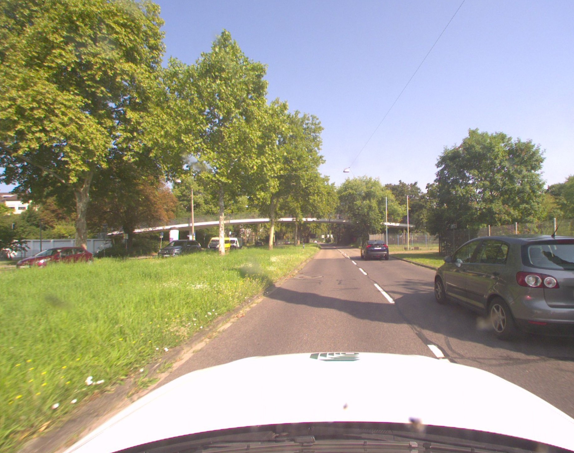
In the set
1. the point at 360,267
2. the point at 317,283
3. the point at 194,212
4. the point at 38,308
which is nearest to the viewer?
the point at 38,308

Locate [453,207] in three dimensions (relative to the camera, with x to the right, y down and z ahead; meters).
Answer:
(12.99, -1.45, 21.68)

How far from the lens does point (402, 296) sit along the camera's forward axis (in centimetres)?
737

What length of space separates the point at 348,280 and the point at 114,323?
8096 millimetres

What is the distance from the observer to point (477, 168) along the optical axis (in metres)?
17.3

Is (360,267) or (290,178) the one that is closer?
(360,267)

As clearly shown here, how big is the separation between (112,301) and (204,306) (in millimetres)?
1397

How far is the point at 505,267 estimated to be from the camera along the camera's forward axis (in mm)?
4008

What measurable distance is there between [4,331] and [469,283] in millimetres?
6715

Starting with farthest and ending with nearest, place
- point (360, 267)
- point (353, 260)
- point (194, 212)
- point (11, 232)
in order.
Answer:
point (194, 212) > point (11, 232) > point (353, 260) > point (360, 267)

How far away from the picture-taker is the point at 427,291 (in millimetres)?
7951

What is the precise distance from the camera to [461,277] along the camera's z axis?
5.30 meters

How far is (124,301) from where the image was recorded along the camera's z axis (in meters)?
5.25

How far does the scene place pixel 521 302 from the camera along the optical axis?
11.4 ft

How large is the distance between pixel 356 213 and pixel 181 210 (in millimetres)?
40852

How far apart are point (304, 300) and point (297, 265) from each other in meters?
9.05

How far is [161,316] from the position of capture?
15.9 feet

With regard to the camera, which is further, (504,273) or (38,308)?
(38,308)

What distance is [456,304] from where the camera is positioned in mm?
5783

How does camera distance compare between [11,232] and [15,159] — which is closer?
[15,159]

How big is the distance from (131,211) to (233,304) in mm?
37788

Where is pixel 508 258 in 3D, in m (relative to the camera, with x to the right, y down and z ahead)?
(3.48, 0.49, 4.24)

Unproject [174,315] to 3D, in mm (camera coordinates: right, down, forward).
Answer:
(-1701, 1381, 4976)
